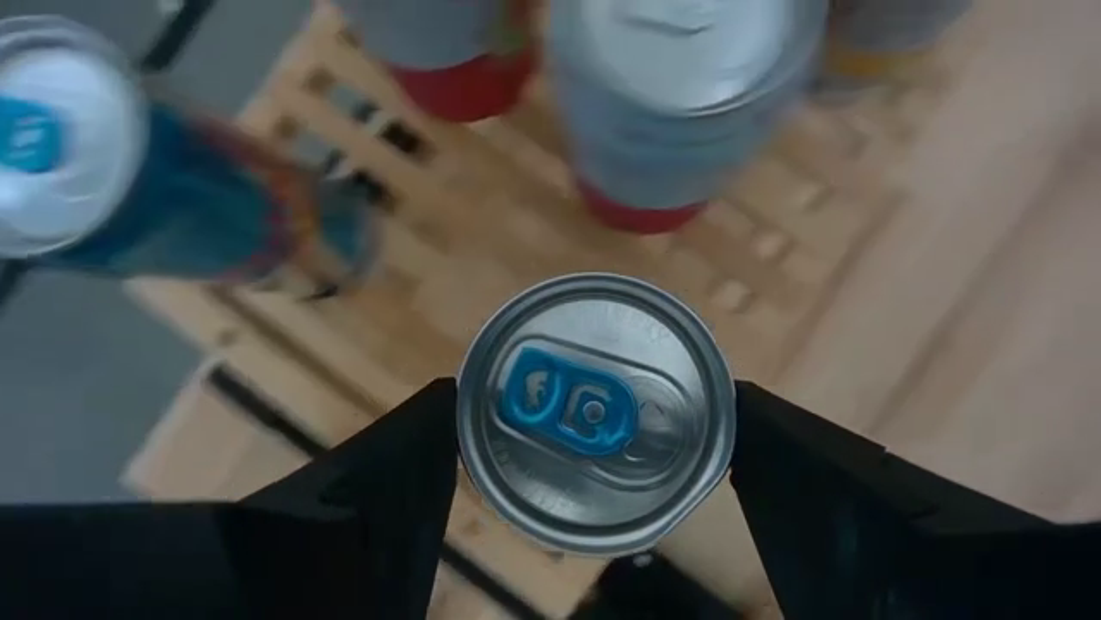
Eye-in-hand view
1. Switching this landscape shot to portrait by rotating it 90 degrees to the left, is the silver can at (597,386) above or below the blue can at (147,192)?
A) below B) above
B) above
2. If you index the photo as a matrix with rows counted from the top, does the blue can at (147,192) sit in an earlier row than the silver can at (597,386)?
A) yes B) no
A) yes
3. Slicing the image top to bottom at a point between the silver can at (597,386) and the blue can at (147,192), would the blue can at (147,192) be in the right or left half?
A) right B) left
B) left
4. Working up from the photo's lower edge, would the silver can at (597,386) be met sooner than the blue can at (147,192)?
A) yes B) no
A) yes
